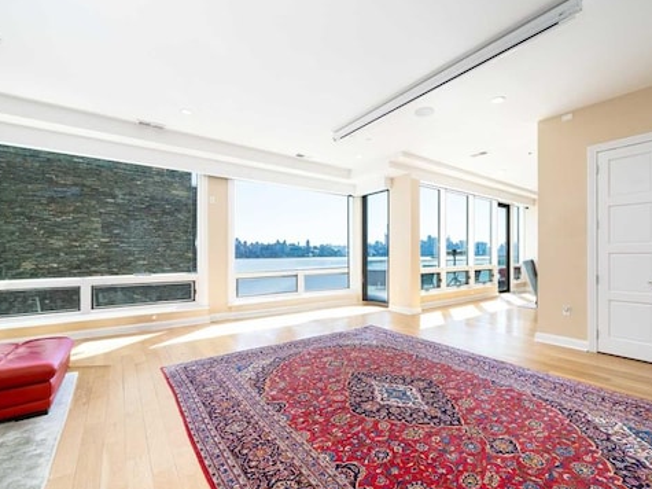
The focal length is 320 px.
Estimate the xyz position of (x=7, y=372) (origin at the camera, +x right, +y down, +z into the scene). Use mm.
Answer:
(-2276, 944, 2600)

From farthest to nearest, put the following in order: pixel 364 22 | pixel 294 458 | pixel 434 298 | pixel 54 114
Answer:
pixel 434 298, pixel 54 114, pixel 364 22, pixel 294 458

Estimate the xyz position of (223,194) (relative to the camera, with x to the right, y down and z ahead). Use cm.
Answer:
(-182, -91, 619)

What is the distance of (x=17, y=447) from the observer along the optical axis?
2282 millimetres

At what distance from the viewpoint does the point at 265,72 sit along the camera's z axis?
3387 millimetres

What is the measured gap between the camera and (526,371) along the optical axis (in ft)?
9.69

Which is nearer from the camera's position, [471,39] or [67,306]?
[471,39]

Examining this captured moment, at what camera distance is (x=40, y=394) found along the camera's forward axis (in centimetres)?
269

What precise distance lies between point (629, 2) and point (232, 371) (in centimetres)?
462

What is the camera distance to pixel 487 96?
139 inches

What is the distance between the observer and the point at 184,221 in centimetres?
603

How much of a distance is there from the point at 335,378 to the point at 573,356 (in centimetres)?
285

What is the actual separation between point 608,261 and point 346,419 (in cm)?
362

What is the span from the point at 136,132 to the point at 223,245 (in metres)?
2.18

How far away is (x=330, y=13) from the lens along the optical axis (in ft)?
8.23

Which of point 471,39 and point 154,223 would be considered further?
point 154,223

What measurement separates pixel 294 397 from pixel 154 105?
12.7ft

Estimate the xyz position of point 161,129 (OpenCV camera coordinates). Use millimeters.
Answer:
(-2372, -1686, 5113)

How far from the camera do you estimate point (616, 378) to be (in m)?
2.73

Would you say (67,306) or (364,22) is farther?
(67,306)

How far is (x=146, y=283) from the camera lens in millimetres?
5670

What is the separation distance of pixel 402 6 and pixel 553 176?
122 inches

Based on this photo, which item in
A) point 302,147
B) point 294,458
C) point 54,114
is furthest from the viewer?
point 302,147
